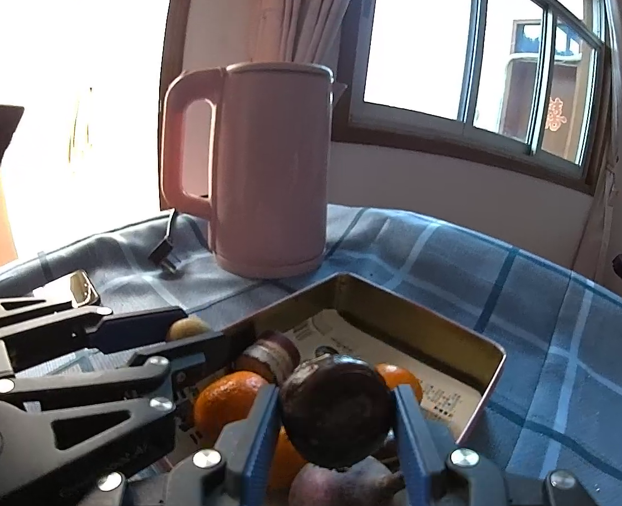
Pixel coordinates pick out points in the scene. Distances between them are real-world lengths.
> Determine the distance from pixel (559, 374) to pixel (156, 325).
around 0.322m
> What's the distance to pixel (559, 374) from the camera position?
around 0.232m
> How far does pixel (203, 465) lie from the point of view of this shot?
around 0.066m
